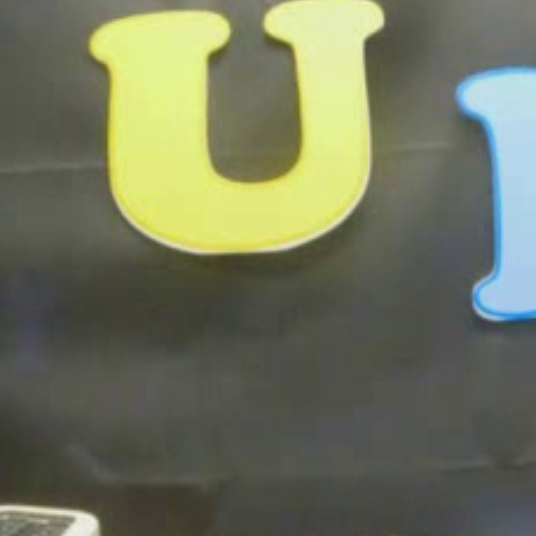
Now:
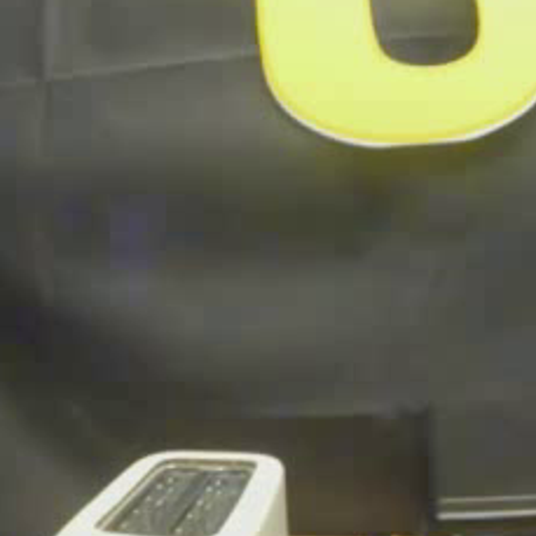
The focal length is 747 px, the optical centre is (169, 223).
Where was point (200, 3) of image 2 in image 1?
[62, 115]
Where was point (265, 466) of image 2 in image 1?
[82, 522]
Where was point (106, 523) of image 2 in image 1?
out of view
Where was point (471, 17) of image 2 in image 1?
[296, 138]
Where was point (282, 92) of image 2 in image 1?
[123, 202]
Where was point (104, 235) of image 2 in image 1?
out of view
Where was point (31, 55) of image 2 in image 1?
out of view
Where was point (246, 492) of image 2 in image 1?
out of view
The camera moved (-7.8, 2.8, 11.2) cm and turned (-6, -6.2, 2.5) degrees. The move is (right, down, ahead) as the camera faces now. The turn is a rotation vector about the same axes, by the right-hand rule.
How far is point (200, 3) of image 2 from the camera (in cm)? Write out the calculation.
In image 1: (62, 115)
Lens distortion: too large to triangulate
Depth ≈ 78.9 cm
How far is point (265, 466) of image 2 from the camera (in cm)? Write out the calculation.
In image 1: (82, 522)
Lens distortion: too large to triangulate
Depth ≈ 55.7 cm
